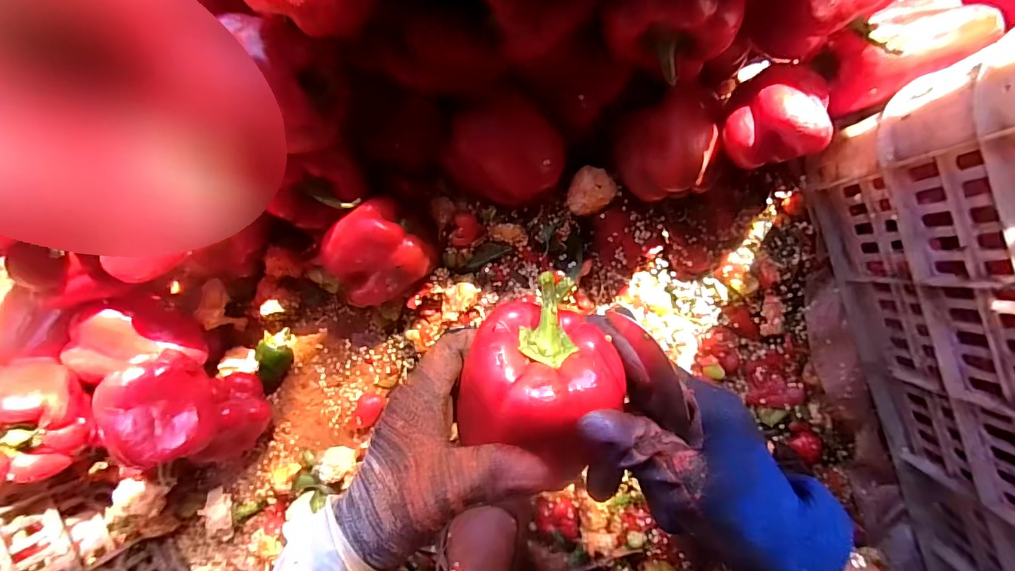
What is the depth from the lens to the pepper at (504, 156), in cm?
41.3
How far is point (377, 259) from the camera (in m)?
0.41
